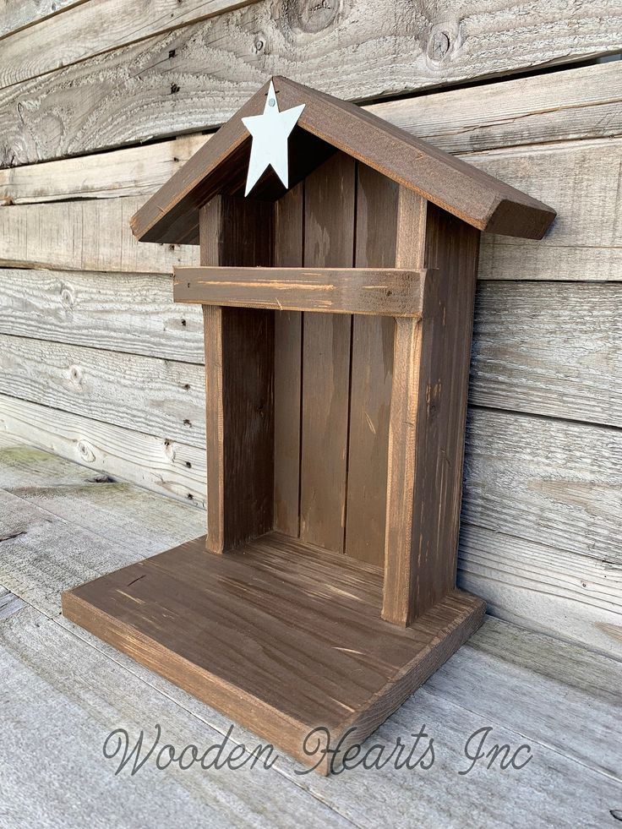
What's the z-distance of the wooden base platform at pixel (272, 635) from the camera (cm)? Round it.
Roughly 62 centimeters from the viewpoint.
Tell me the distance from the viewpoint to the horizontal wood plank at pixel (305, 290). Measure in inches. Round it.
It's 24 inches away.
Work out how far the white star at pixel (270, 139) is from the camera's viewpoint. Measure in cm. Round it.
61 centimeters.
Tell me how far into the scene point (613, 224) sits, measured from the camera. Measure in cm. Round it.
The depth is 60 centimeters.
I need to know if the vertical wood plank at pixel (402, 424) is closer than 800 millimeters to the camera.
yes
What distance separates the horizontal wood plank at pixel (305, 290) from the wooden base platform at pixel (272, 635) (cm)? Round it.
21 centimeters
